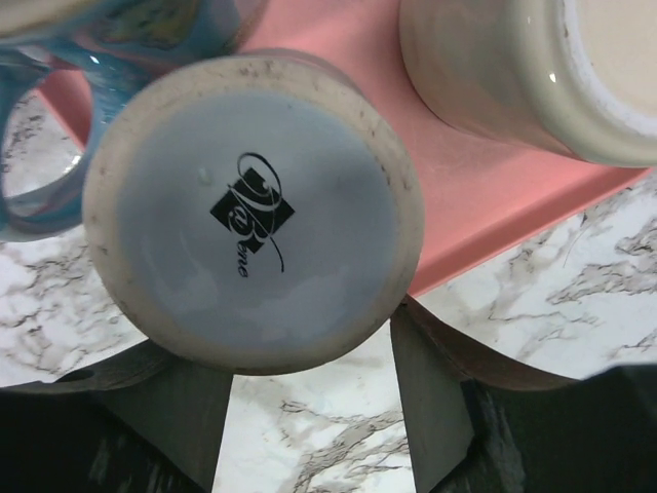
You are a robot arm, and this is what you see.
- To move the blue mug at (124, 43) farther from the frame's centre, would a right or left pan of the camera help?
a. right
b. left
- a
- Of the small cup at (254, 205) or the blue mug at (124, 43), which one would someone be wrong to call the one on the left in this photo?
a. the small cup
b. the blue mug
- a
